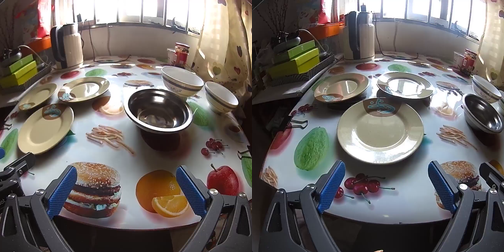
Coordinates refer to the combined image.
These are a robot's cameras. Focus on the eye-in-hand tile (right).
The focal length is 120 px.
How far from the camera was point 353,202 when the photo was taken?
0.423 feet

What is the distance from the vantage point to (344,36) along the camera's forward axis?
379 millimetres

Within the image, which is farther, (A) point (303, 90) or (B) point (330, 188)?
(A) point (303, 90)

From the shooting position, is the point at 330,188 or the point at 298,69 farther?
the point at 298,69

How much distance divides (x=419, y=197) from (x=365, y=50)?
518 mm

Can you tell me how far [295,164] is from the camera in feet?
0.534

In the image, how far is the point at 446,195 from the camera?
0.064 metres

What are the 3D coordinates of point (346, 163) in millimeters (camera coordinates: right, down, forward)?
(-47, 56, 167)

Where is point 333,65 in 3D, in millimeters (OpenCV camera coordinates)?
(-198, -265, 453)

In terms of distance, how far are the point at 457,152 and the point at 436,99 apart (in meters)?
0.151

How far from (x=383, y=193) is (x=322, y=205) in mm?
95

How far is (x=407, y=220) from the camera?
0.110 metres

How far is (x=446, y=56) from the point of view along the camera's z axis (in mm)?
577

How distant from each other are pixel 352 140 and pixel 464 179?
19.2 centimetres

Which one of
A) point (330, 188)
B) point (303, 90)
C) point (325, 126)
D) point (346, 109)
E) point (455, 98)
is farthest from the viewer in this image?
point (303, 90)

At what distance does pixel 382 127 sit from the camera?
0.208 m

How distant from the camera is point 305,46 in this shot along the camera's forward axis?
352 mm
